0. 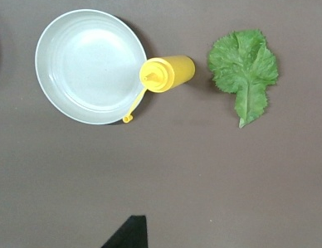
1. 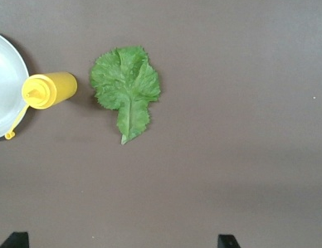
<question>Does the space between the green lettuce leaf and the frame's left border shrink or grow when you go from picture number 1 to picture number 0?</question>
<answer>Grow</answer>
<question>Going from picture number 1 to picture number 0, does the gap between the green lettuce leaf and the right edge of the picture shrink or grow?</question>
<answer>Shrink</answer>
